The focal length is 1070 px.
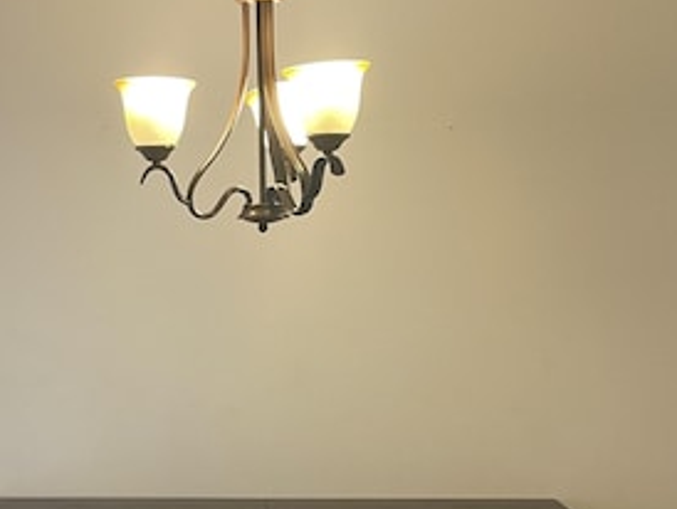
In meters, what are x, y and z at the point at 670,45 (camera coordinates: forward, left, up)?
(3.40, -0.96, 0.60)

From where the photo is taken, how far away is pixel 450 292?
3.32 meters

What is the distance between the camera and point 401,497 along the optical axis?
3.29 meters

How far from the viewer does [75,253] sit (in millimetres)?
3191

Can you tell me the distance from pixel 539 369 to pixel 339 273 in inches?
26.7

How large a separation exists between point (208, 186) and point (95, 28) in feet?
1.89

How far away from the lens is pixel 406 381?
331cm

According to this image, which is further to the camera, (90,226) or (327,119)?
(90,226)

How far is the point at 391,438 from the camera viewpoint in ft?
10.8

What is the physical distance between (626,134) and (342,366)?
109 cm

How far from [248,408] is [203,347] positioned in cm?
24

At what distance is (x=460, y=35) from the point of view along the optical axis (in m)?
3.33

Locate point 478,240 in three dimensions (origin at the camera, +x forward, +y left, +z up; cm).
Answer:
(333, -41, 3)

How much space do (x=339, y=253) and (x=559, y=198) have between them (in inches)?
26.6

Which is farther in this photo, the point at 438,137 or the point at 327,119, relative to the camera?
the point at 438,137

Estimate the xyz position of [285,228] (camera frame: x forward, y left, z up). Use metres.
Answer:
(3.26, 0.16, 0.08)

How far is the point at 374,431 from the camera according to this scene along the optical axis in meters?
3.29

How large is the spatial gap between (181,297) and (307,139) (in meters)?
1.23

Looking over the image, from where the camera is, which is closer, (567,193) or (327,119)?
(327,119)

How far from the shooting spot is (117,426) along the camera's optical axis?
10.5 feet

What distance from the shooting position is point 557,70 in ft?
11.0
